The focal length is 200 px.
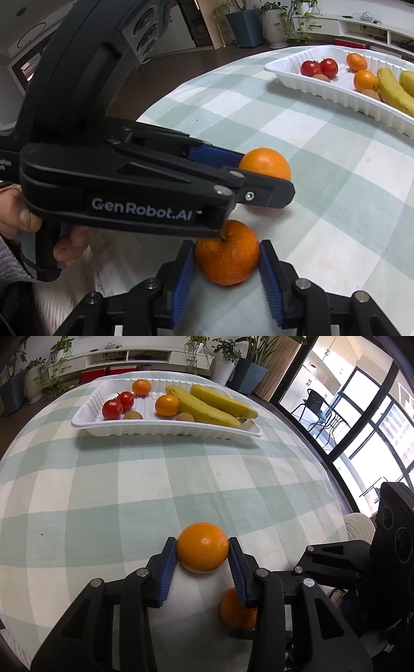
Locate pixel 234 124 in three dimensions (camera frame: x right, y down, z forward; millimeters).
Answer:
(33, -52, 237)

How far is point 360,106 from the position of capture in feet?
0.55

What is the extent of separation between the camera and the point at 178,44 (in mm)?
3229

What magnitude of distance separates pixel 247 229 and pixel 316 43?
2.33 meters

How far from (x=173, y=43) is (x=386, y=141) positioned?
4015mm

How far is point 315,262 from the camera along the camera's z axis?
0.335 ft

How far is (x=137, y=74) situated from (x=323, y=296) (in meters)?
4.01

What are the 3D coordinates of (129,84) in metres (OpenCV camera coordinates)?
(-1.299, -1.419, 3.035)

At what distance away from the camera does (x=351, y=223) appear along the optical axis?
109mm

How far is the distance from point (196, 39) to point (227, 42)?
572 millimetres

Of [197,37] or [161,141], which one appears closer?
[161,141]

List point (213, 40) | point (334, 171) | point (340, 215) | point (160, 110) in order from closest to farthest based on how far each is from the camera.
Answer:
point (340, 215), point (334, 171), point (160, 110), point (213, 40)

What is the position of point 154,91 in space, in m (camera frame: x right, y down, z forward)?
(-0.586, -0.854, 2.113)

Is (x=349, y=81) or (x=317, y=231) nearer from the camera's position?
(x=317, y=231)

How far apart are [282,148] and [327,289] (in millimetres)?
129

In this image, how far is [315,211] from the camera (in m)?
0.13

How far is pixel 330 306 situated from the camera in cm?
5.4

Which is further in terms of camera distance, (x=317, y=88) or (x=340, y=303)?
(x=317, y=88)

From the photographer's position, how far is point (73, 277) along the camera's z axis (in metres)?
0.15

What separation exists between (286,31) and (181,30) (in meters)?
1.98

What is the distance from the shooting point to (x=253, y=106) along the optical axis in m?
0.26

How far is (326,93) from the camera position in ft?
0.66

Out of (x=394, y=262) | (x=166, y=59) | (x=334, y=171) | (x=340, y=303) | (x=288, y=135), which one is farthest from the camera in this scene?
(x=166, y=59)
